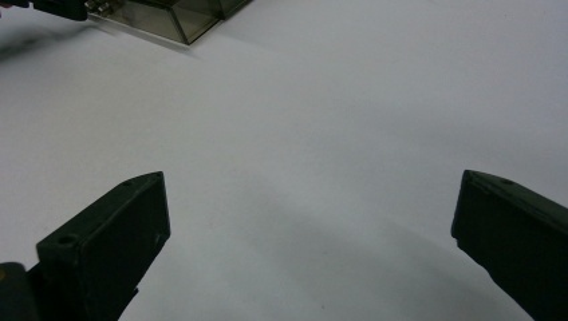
Say which is more distant from the camera: point (272, 114) or point (306, 166).
A: point (306, 166) B: point (272, 114)
B: point (272, 114)
please estimate depth for point (319, 177)
A: 7 cm B: 14 cm
B: 14 cm
Compared with point (490, 58), is point (180, 20) closer to the camera?
A: No B: Yes
A: No
How far back from the lens is point (516, 63)?
A: 4 cm B: 8 cm C: 35 cm D: 17 cm
D: 17 cm
So how far away from us is point (446, 59) in this picture?
A: 8 cm B: 18 cm
B: 18 cm
